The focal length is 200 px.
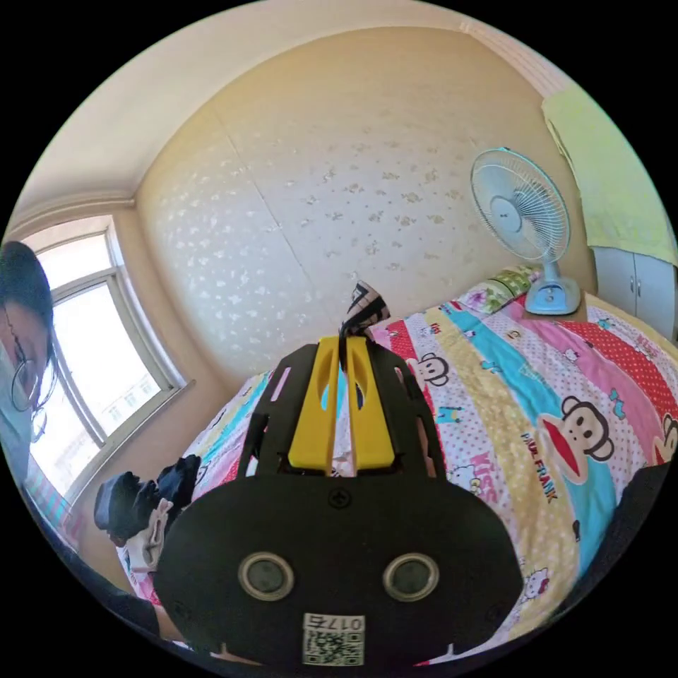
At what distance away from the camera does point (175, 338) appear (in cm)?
126.0

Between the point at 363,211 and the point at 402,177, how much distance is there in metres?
0.264

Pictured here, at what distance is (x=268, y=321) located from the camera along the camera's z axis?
117.9 centimetres

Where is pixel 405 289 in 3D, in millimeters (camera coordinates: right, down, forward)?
(335, -287, 951)

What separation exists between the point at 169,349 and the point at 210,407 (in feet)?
1.849

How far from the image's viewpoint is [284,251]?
971 millimetres

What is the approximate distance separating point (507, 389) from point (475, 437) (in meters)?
0.157

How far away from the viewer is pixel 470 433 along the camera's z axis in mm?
329

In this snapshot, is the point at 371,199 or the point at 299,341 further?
the point at 299,341

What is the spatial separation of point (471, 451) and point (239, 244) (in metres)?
1.347

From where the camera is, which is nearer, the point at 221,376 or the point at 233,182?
the point at 233,182

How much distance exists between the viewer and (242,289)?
1.115m

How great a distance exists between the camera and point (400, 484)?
0.047m

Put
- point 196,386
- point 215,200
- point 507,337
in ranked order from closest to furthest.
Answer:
point 507,337
point 215,200
point 196,386

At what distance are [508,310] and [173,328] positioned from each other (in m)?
2.095

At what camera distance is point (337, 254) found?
935mm

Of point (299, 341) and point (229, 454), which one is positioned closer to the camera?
point (229, 454)

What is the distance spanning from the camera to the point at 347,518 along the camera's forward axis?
0.040 meters

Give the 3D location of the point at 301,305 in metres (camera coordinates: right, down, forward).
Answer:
(-0.212, -0.231, 1.093)

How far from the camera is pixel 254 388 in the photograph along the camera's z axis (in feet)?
3.896

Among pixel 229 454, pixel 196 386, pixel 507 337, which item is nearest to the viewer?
pixel 507 337

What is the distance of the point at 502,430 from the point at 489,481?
11.4 cm

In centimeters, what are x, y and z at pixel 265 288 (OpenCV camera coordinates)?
(-43.0, -33.8, 108.4)
